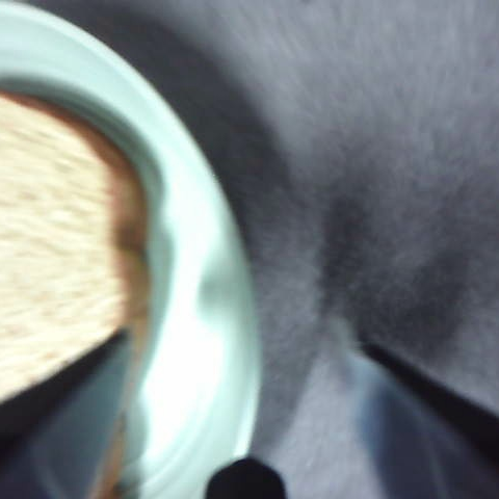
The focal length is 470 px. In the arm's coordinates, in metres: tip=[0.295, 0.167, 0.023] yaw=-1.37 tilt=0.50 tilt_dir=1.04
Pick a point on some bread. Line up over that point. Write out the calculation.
Bread: at (2, 240)
Spot straight below the gripper: (247, 332)
Offset right in the image ≈ -0.081 m
Offset up in the image ≈ 0.027 m
Image right, in the arm's axes = (cos(yaw), sin(yaw)) = (cos(-1.37), sin(-1.37)) = (0.199, -0.980)
Image up, in the arm's axes = (-sin(yaw), cos(yaw)) = (0.980, 0.199)
Move = offset right * image right + offset up * image up = -0.081 * (0.199, -0.980) + 0.027 * (0.980, 0.199) = (0.010, 0.085) m
Target = tip + move = (0.295, 0.167) + (0.010, 0.085) = (0.305, 0.252) m
Distance to move = sqrt(0.010^2 + 0.085^2) = 0.086 m
Lined up before moving (within 0.02 m)? 0.086 >= 0.02, so no
